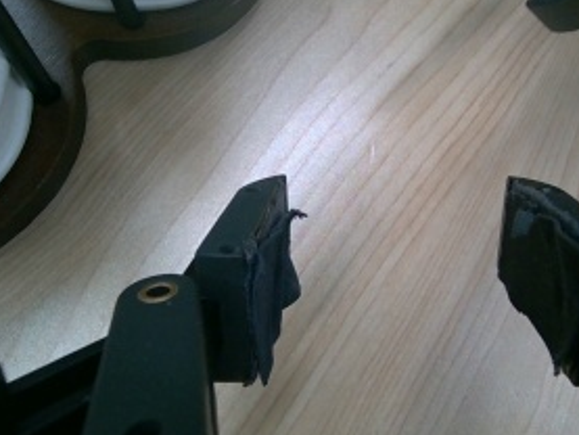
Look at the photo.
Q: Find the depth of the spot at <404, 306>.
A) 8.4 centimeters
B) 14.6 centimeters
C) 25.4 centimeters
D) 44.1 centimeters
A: B) 14.6 centimeters
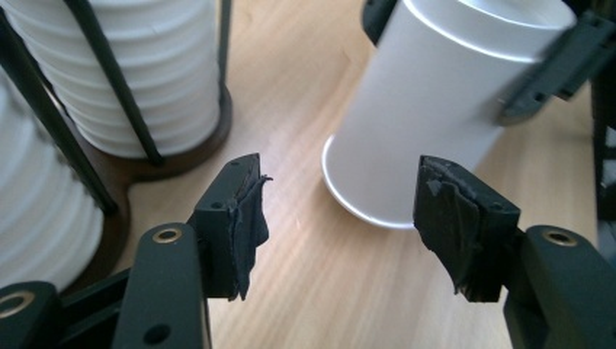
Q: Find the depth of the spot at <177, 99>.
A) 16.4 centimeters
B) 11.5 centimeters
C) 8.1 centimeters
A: A) 16.4 centimeters
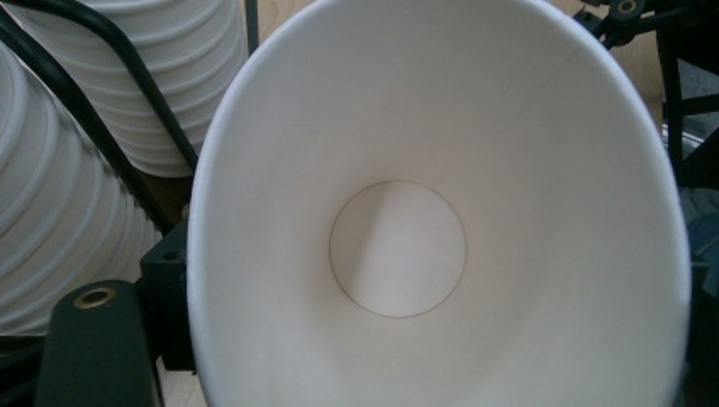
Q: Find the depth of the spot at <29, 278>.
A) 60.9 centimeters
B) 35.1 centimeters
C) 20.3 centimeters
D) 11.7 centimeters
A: D) 11.7 centimeters
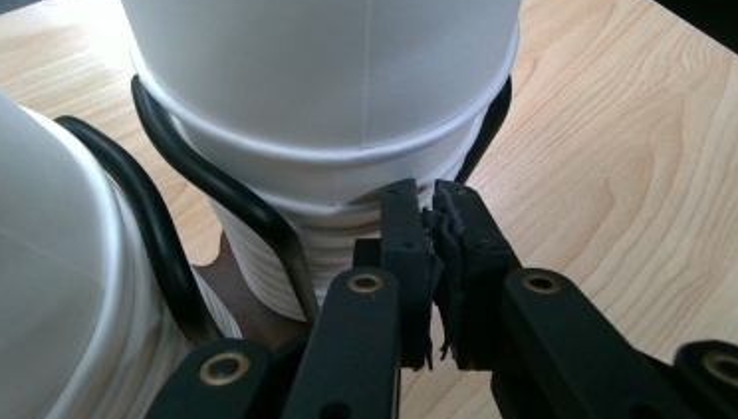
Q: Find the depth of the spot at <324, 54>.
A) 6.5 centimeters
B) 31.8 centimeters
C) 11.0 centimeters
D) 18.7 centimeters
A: A) 6.5 centimeters
